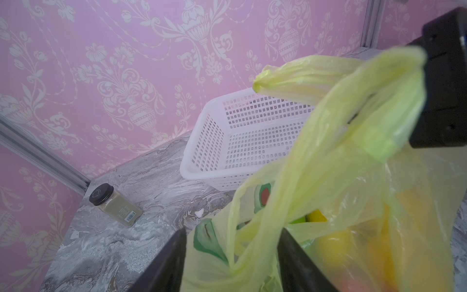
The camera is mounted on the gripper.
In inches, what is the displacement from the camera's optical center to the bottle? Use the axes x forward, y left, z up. (13.2, 10.1, -4.1)
